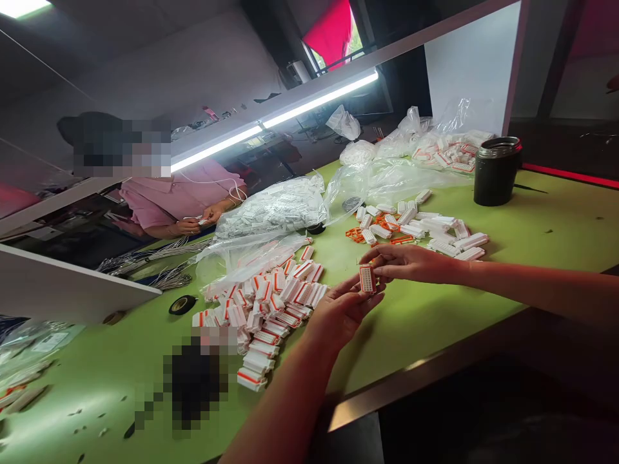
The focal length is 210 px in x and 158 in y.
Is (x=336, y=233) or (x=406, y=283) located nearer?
(x=406, y=283)

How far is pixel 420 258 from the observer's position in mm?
245

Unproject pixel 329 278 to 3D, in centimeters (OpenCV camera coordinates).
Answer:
(4.3, 12.6, 43.4)

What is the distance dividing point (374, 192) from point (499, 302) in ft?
1.15

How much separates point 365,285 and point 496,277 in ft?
0.53

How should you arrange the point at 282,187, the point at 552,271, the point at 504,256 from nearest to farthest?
1. the point at 552,271
2. the point at 504,256
3. the point at 282,187

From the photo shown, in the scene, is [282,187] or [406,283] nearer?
[406,283]

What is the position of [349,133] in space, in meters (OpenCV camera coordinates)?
(0.147, -0.477, 0.750)

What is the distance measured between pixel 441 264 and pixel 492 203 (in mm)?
277

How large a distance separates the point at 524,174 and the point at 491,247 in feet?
0.90

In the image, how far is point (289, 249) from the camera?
542 mm

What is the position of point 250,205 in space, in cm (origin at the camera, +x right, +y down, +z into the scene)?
(-16.4, -10.2, 64.7)

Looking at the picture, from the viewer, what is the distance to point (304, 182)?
2.285 feet

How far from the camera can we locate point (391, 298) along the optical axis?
13.10 inches

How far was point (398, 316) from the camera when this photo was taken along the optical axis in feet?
1.00

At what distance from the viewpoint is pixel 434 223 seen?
1.195 ft

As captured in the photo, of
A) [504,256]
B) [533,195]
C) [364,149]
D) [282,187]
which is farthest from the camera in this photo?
[364,149]

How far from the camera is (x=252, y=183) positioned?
12.349 ft

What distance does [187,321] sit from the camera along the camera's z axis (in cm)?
56.9

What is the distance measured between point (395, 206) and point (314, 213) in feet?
0.69

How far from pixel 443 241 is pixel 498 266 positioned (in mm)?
149

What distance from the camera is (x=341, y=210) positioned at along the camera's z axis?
1.893ft
